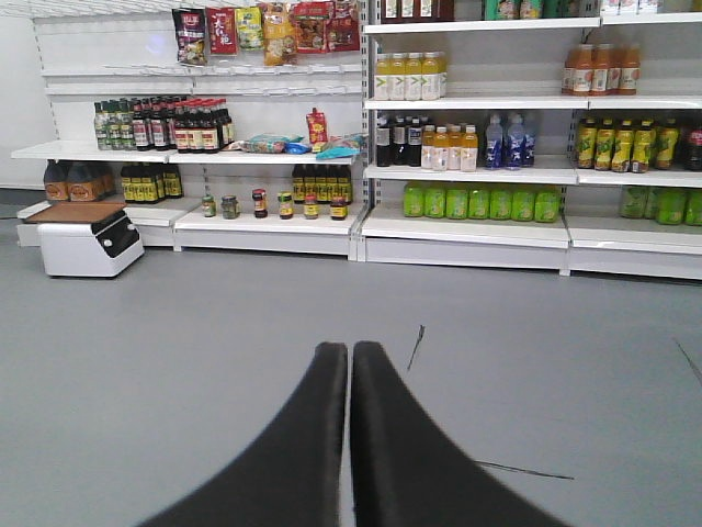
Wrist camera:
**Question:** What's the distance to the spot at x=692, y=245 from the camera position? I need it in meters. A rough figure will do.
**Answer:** Maybe 2.17 m.

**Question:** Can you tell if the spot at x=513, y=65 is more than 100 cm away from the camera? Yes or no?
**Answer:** Yes.

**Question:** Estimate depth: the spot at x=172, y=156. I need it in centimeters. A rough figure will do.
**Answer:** Approximately 260 cm.

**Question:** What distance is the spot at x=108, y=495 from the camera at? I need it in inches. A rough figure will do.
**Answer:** Roughly 51 in.

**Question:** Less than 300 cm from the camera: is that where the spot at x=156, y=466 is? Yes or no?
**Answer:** Yes.

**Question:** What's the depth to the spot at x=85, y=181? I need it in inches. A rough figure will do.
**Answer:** Estimated at 114 in.

